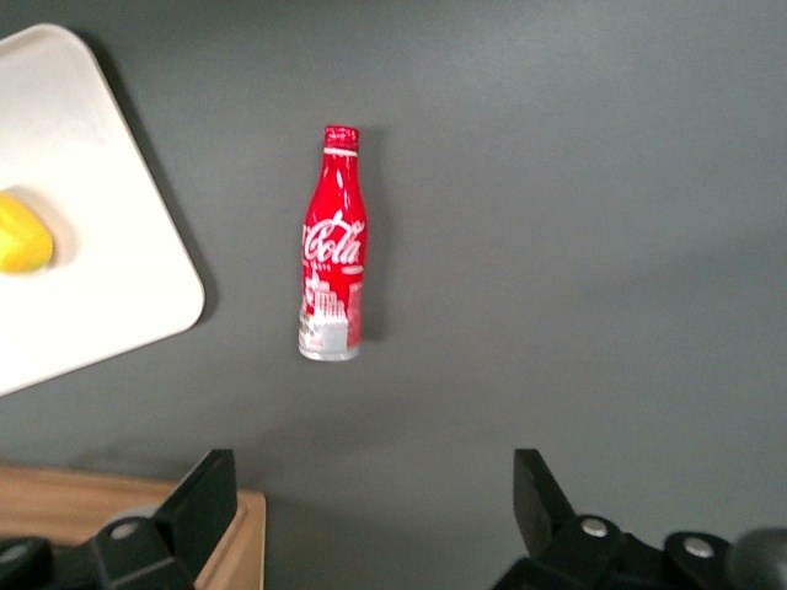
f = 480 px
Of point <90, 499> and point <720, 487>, point <720, 487> is lower.
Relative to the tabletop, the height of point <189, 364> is 0 mm.
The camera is 414 mm above the tabletop.
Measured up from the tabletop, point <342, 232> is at 49 mm.
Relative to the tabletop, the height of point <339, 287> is 48 mm.
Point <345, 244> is 48 mm above the tabletop.
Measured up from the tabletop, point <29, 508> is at 53 mm.
